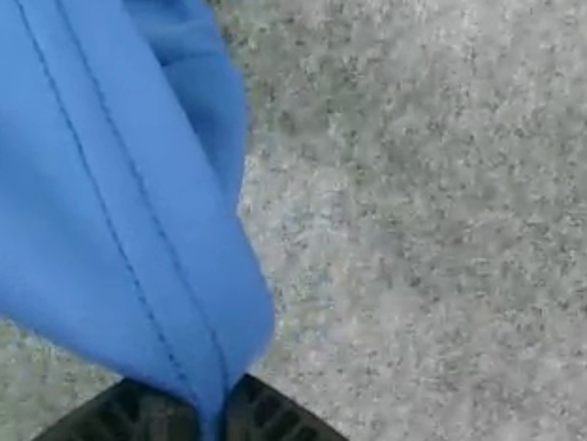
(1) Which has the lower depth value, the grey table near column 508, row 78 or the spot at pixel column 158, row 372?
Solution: Looks like the spot at pixel column 158, row 372.
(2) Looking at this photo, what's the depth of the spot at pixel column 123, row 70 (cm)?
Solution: 13.5 cm, roughly.
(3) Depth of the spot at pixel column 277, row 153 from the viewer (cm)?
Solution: The camera is 22.8 cm from the spot at pixel column 277, row 153.
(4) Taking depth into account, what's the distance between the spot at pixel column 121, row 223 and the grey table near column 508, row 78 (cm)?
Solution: They're about 14.0 cm apart.
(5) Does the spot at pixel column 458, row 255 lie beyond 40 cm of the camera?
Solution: No
